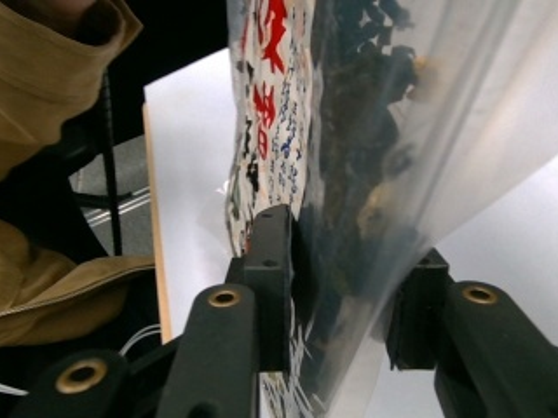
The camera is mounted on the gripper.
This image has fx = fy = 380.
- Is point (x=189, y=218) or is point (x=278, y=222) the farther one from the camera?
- point (x=189, y=218)
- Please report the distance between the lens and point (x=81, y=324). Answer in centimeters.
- about 33.8 centimetres
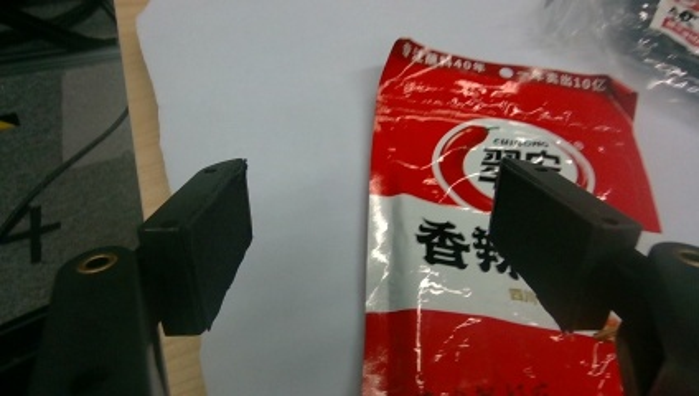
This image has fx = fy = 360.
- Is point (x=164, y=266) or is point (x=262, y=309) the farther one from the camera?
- point (x=262, y=309)
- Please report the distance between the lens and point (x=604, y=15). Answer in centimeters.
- about 25.2 centimetres
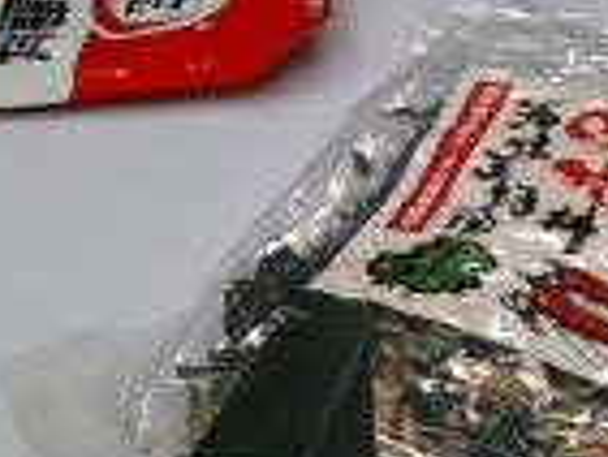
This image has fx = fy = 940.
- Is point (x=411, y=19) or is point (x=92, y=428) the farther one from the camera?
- point (x=411, y=19)
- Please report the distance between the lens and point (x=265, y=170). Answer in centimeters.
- about 34.7 centimetres
